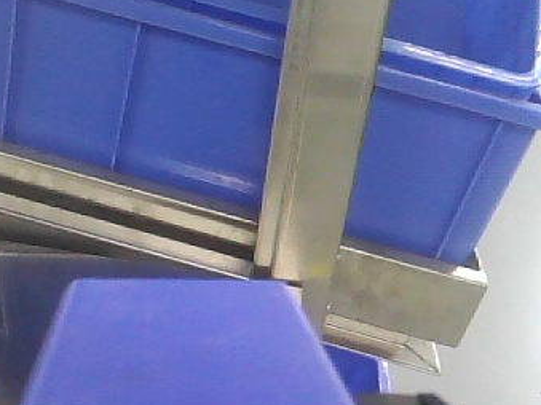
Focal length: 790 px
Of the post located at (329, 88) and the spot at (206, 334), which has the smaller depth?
spot at (206, 334)
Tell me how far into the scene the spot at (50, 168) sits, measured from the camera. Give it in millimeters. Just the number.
632
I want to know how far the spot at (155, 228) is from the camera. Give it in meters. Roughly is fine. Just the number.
0.64
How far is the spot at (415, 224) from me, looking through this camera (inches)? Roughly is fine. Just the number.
26
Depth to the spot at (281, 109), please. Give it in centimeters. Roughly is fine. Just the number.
56
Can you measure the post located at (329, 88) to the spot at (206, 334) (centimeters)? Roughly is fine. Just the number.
45
